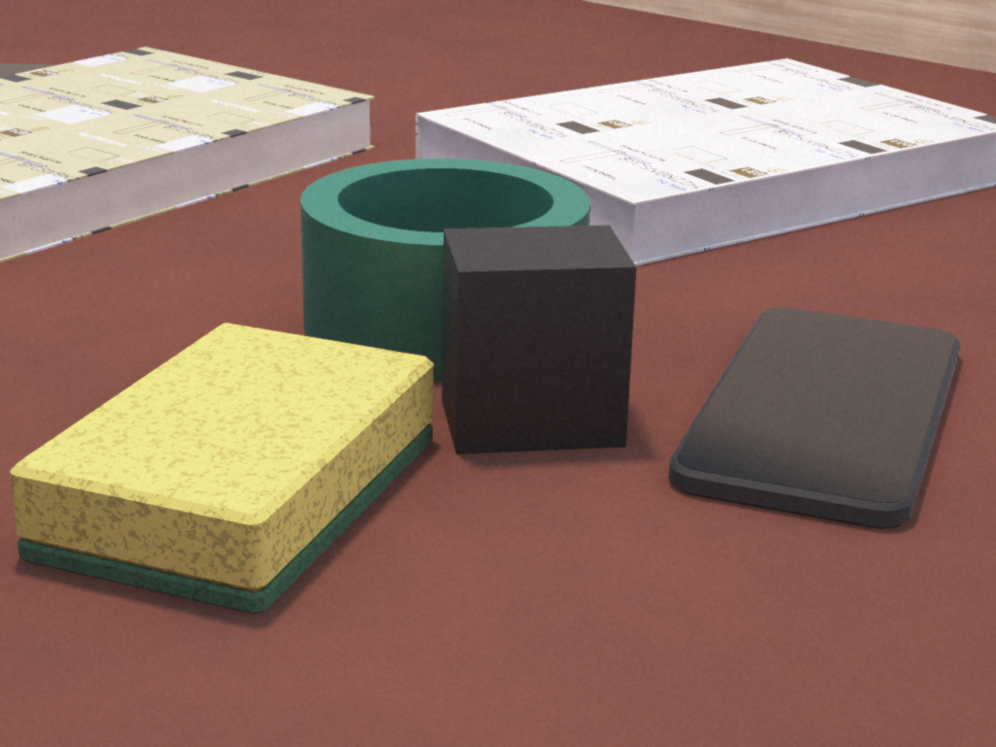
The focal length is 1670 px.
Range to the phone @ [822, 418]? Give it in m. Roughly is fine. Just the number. 0.52
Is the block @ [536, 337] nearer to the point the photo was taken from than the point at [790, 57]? Yep.
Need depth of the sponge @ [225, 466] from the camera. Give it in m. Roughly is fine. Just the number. 0.44
